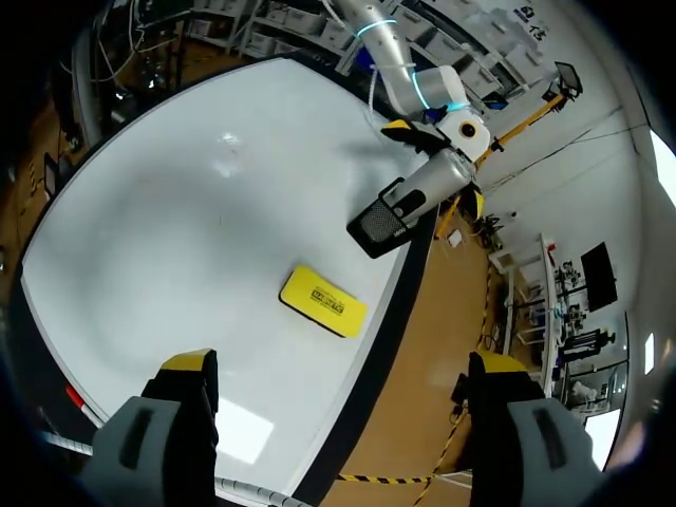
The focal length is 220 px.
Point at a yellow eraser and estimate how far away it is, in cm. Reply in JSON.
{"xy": [306, 293], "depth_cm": 26.5}
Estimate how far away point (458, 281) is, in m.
1.733
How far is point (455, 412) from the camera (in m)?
1.300
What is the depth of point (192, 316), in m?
0.211
